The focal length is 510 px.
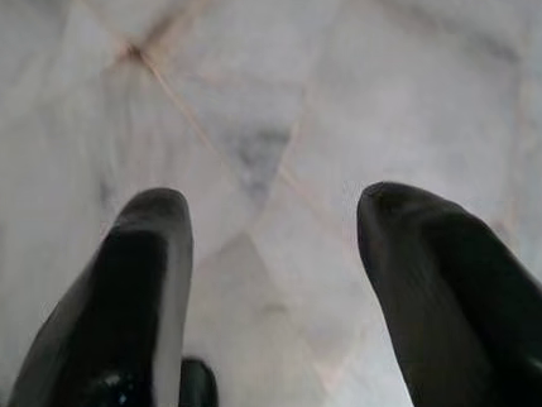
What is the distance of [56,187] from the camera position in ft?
2.259

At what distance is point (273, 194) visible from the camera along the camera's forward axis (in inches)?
27.22

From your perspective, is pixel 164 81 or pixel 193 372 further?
pixel 164 81

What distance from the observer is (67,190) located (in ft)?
2.254

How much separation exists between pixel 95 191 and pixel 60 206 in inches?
2.09

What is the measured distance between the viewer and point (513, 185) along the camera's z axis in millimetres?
708

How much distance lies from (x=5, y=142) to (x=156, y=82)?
0.240m

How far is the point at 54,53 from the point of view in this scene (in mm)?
748

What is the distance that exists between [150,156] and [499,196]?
1.542 ft

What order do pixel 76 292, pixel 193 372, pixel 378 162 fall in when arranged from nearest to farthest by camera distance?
1. pixel 76 292
2. pixel 193 372
3. pixel 378 162

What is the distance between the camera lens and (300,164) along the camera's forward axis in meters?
0.701

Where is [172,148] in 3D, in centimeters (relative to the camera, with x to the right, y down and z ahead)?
(-13.8, -7.6, 70.1)

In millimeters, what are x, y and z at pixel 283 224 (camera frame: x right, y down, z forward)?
(15, 27, 683)

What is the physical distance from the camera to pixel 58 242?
2.198 feet

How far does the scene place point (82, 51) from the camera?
74.6 centimetres

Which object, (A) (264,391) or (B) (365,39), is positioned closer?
(A) (264,391)

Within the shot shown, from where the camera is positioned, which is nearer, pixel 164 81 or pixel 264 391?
pixel 264 391

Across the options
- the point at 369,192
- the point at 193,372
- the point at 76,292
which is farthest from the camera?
the point at 193,372

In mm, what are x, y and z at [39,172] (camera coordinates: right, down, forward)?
(-328, -43, 696)

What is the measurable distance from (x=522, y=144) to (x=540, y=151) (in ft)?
0.078

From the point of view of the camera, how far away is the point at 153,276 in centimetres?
6.3

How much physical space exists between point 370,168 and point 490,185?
0.519ft

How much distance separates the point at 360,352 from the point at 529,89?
1.466 feet
